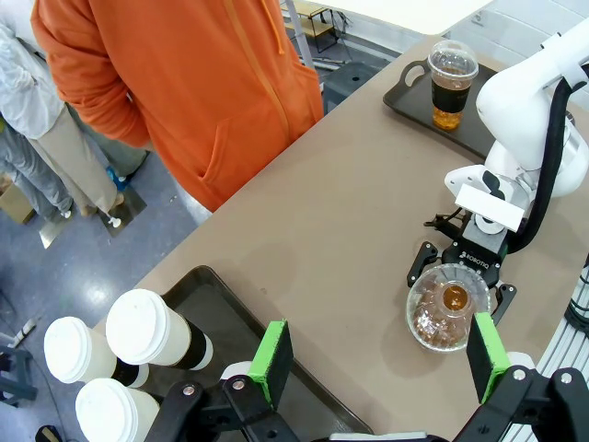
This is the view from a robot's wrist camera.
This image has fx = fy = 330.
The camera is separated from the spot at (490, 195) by 0.299 m.
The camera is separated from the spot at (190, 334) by 0.406 m.
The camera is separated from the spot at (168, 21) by 0.395 m.
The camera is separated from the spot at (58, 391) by 1.368 m.
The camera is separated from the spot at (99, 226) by 1.878 m.
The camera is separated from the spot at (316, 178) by 0.608 m.
